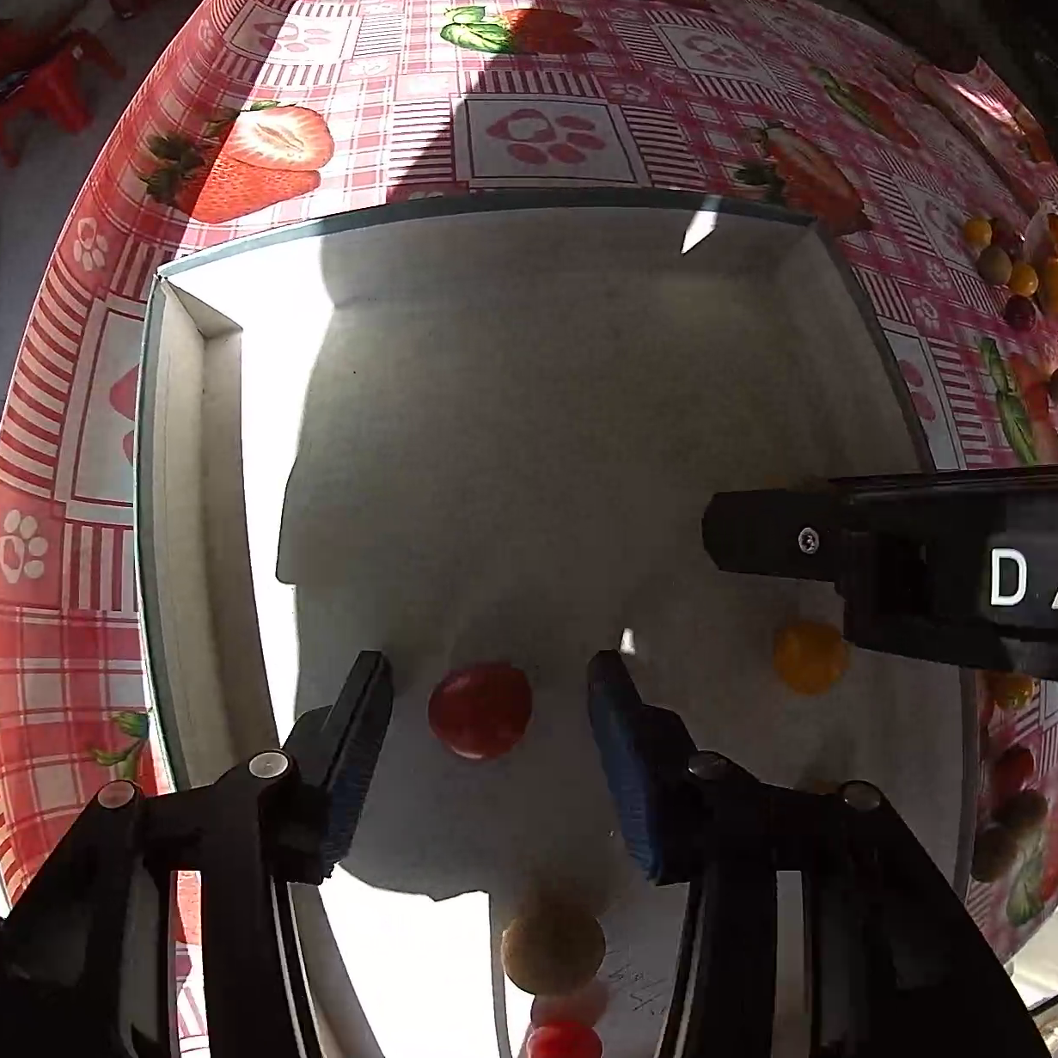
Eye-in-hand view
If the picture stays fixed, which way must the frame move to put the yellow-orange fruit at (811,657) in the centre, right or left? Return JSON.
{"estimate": "right"}
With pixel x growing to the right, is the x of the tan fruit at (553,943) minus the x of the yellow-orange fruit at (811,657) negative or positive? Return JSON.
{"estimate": "negative"}
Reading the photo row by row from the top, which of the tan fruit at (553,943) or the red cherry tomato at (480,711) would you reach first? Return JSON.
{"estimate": "the red cherry tomato"}
